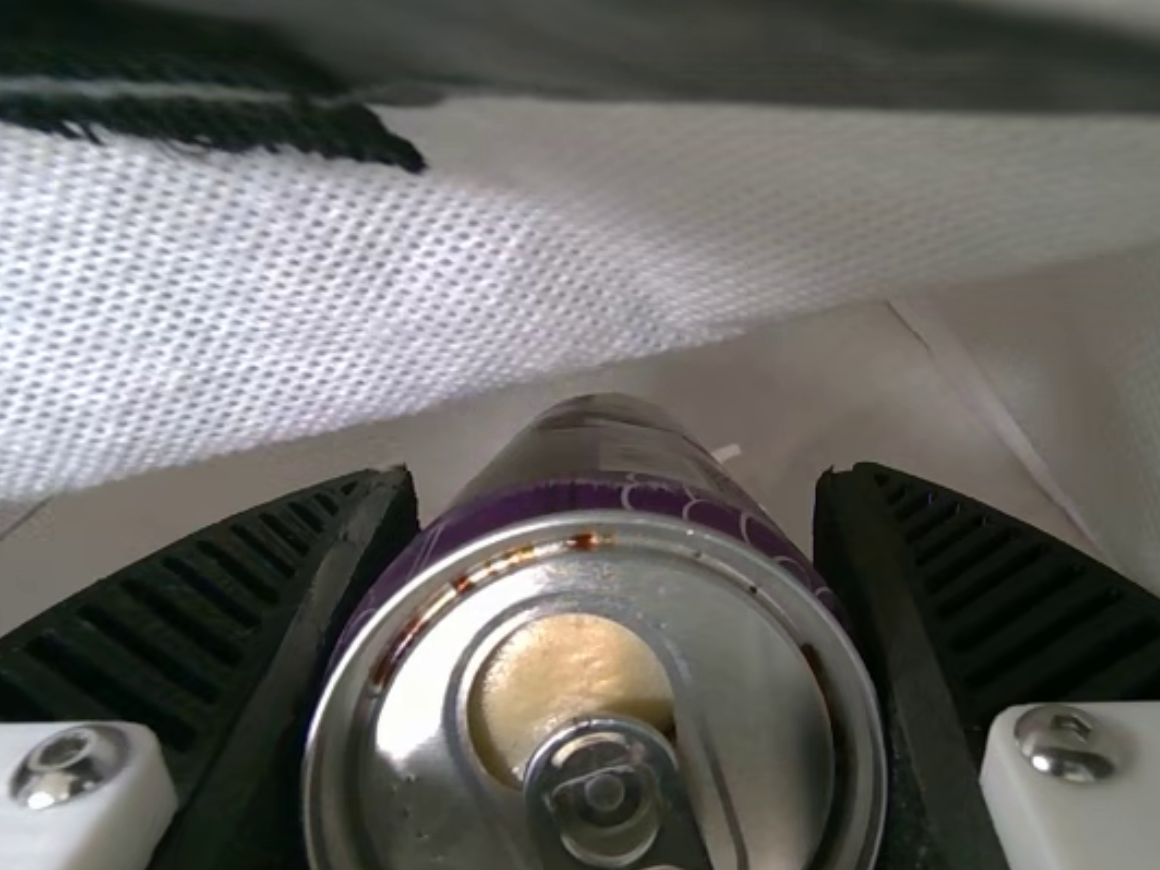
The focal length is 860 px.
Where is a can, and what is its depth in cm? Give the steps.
Position in the image: (757, 687)
Endpoints: (325, 677), (868, 677)
Apparent size = 868 − 325 = 543 px
True size ≈ 5.0 cm
Depth = focal length × true size / apparent size = 860 × 5.0 / 543 = 7.9 cm
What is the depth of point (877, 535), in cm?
10.0
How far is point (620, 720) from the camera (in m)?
0.08
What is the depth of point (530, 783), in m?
0.08
